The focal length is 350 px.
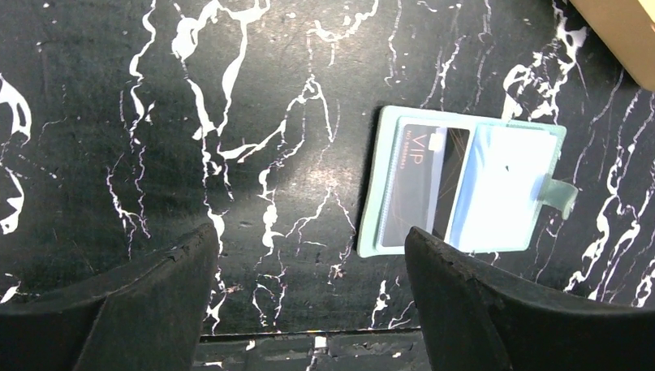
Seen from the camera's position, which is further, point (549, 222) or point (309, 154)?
point (549, 222)

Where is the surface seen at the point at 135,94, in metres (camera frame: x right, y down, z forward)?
(-0.100, -0.047, 0.179)

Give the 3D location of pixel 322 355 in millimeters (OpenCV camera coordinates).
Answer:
(-4, 134, 272)

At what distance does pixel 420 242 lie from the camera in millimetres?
130

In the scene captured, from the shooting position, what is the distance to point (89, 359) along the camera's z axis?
0.207 feet

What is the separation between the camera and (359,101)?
0.718 feet

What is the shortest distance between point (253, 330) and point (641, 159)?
1.183ft

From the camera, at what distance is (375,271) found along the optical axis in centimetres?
26.2

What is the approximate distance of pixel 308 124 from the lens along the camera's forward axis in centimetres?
21.3

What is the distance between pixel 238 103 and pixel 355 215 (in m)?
0.106

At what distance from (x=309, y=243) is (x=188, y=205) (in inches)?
3.23

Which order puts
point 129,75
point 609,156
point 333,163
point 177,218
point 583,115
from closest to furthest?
1. point 129,75
2. point 177,218
3. point 333,163
4. point 583,115
5. point 609,156

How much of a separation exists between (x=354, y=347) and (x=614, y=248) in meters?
0.273

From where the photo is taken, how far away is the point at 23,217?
17.8 cm

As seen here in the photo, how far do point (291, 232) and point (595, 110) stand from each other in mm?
257

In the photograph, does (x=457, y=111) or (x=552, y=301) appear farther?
(x=457, y=111)

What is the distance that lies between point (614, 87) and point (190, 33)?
31.2 centimetres

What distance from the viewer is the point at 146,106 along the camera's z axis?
0.182 metres

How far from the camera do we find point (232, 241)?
0.721ft

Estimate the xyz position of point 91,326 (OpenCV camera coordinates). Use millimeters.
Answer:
(-45, 27, 63)

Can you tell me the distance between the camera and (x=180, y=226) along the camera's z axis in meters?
0.206

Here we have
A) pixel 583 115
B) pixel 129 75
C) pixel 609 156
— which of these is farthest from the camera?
pixel 609 156

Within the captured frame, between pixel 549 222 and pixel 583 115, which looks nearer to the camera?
pixel 583 115
